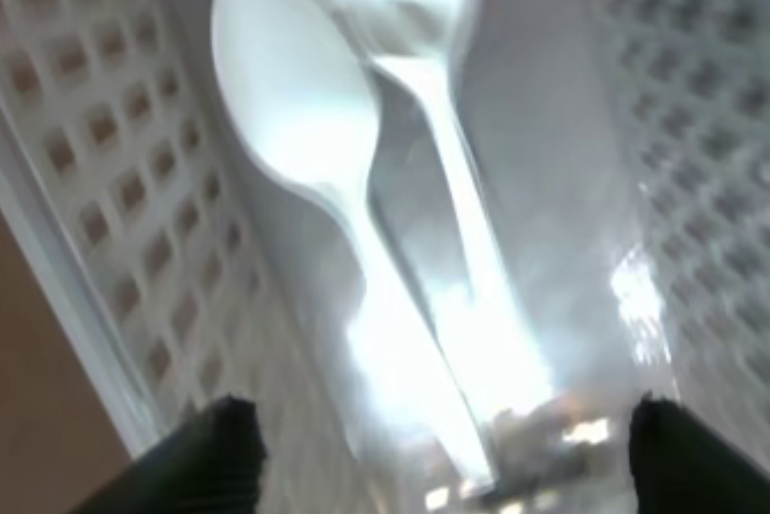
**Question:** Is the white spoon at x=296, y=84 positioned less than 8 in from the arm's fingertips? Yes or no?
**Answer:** Yes

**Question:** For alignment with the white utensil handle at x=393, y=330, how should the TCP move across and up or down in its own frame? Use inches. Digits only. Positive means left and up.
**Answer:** +0.5, -2.6

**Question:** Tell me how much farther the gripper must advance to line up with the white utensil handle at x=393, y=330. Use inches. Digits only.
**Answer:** 4.1

